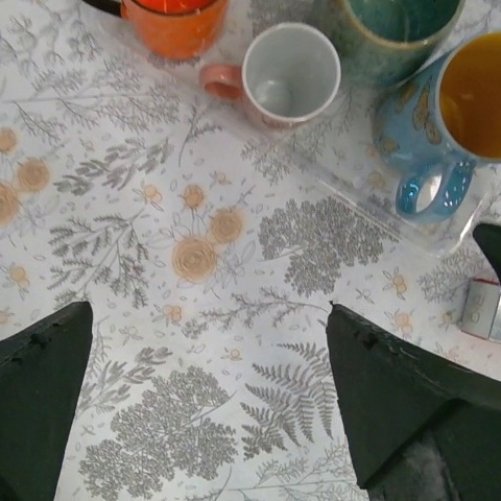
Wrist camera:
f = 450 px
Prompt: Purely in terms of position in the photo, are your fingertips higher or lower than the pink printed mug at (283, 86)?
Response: lower

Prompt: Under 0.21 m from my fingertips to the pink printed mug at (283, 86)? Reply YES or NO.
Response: NO

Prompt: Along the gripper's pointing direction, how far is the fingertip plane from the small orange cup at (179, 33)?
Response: about 0.265 m

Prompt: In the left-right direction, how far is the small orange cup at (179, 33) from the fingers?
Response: left by 0.024 m

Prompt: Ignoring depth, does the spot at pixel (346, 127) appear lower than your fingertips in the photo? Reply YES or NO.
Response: NO

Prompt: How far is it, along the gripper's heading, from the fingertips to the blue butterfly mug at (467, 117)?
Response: about 0.241 m

